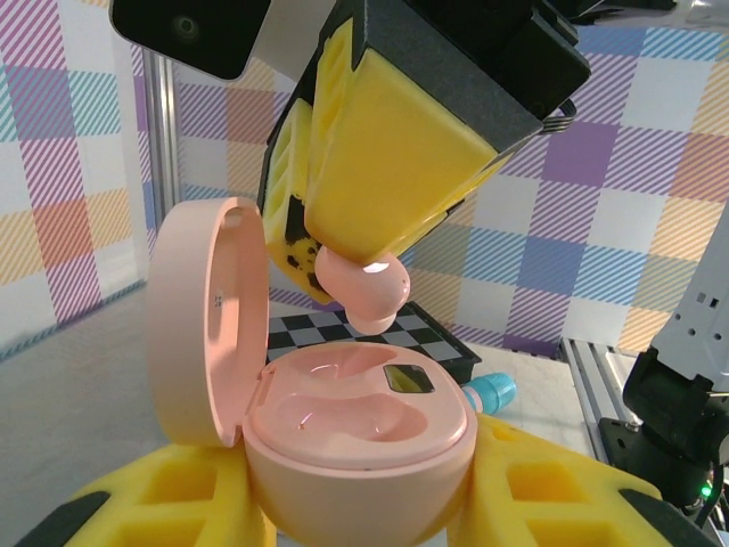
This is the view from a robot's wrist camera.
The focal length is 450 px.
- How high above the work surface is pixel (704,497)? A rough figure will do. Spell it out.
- Three centimetres.
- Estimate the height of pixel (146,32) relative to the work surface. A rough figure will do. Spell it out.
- Thirty-six centimetres.
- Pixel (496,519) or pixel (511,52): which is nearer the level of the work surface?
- Pixel (496,519).
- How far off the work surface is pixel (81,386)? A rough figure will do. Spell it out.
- Zero centimetres.
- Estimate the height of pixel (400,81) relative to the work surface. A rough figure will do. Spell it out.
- Thirty-five centimetres.
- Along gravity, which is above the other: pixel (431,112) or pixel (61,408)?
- Pixel (431,112).
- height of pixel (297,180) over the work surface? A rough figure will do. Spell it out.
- Thirty-two centimetres.
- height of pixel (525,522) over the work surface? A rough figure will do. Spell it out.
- Twenty-nine centimetres.
